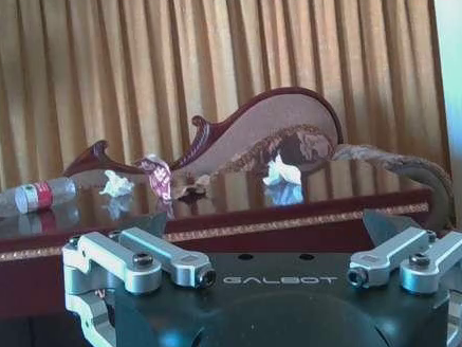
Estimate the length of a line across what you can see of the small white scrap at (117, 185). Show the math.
Real size ≈ 6.3 cm
Edges: (106, 182), (132, 189)
Size in pixels = √((132 - 106)² + (189 - 182)²) = 27 px
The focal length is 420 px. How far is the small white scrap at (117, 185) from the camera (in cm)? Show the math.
Depth = focal length × real size / size in pixels = 420 × 6.3 / 27 = 98.0 cm
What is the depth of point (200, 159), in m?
2.349
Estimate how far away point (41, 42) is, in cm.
282.2
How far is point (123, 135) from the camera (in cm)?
287.6
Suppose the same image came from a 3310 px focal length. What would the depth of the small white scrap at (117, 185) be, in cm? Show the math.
Depth = focal length × real size / size in pixels = 3310 × 6.3 / 27 = 772.3 cm
